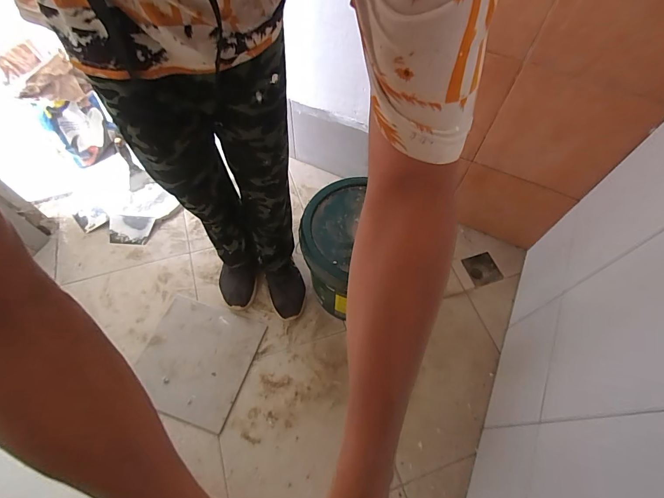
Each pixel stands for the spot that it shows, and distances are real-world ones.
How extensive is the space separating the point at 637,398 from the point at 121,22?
0.872 meters

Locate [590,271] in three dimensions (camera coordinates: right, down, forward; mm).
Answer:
(574, 49, 774)

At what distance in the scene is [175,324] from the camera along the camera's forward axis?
3.492 ft

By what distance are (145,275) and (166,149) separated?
65.0 centimetres

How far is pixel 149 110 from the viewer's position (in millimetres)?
593

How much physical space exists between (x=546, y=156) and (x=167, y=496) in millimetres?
1077

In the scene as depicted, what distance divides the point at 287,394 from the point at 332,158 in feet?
2.823

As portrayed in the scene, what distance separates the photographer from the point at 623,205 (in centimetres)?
76.0

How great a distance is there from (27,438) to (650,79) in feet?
3.542

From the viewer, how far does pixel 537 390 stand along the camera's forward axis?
0.758m

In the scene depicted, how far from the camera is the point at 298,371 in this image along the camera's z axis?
39.95 inches

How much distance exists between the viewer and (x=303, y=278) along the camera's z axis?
44.66 inches

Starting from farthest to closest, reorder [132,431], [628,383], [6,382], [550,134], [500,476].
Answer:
[550,134], [500,476], [628,383], [132,431], [6,382]

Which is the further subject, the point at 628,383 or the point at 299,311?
the point at 299,311

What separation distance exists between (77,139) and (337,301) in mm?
1282

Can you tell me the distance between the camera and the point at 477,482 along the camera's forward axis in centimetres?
86.4

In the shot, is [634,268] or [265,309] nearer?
[634,268]

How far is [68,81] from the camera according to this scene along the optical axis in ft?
4.152

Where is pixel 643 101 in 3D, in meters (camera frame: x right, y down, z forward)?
(0.667, -0.315, 0.746)

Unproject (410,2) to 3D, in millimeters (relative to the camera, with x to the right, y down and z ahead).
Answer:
(44, -137, 194)

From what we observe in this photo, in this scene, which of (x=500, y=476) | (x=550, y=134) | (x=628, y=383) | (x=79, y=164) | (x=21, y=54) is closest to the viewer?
(x=628, y=383)

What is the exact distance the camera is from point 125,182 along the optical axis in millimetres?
1691

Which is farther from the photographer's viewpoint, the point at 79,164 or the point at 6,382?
the point at 79,164
